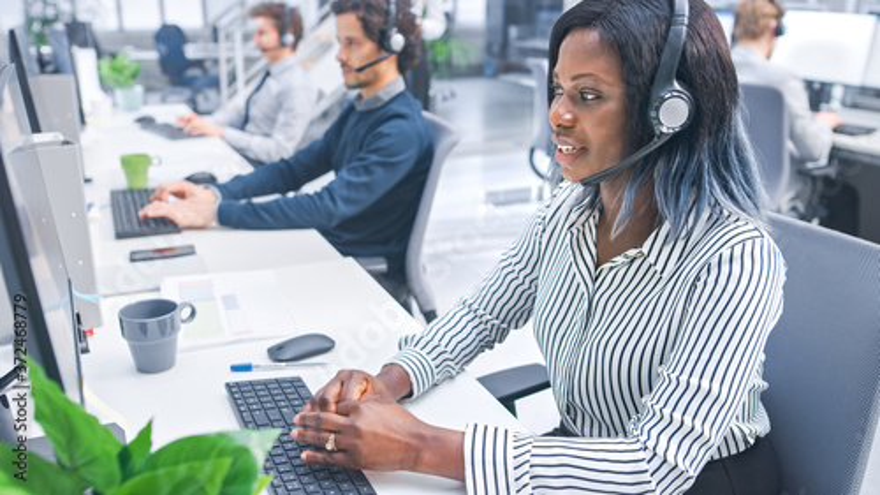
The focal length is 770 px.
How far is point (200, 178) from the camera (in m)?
2.166
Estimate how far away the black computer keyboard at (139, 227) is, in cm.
174.7
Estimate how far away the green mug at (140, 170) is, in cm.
199.5
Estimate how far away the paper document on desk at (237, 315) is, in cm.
131.8
